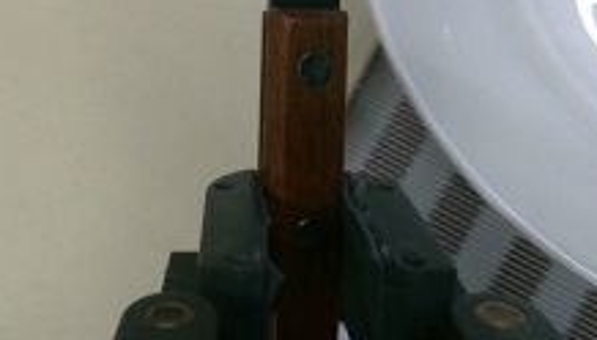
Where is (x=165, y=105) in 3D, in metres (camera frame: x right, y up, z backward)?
(-0.039, 0.019, -0.171)

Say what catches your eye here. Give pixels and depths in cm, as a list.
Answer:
- knife (302, 105): 8.5 cm

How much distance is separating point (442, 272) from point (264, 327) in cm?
2.3

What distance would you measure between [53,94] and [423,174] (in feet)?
0.362

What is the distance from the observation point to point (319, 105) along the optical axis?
0.085 metres

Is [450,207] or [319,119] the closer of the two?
[319,119]

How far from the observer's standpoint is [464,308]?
0.072 m

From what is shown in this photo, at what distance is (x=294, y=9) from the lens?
8.4cm

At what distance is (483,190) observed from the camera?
132mm

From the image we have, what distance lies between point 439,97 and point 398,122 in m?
0.034

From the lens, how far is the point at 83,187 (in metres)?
0.170

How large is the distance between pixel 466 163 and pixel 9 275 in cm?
13.0

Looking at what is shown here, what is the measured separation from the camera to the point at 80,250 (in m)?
0.167

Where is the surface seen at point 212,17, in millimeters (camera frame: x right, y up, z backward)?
(-26, 45, -174)

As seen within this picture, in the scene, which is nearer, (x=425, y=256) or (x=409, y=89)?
(x=425, y=256)

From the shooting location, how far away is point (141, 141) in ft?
0.559

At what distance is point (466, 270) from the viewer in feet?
0.536

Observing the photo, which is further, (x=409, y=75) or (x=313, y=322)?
(x=409, y=75)
